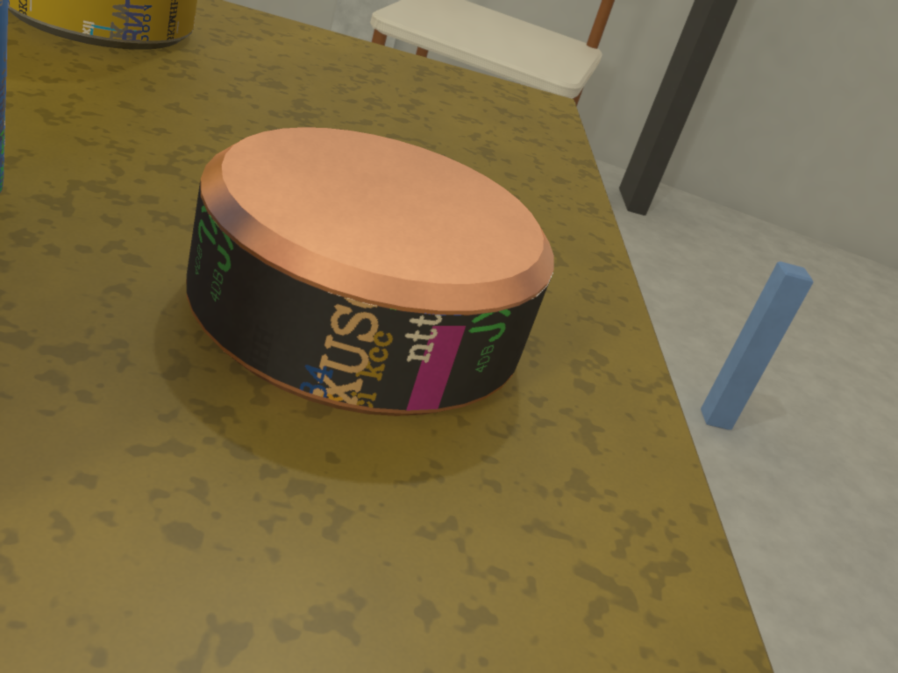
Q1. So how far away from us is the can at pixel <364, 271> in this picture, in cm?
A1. ~18 centimeters

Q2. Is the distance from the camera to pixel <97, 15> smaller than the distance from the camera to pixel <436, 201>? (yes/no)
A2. no

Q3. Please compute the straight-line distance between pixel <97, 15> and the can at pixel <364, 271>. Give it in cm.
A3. ~22 centimeters

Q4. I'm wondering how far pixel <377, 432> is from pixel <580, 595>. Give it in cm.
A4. ~5 centimeters

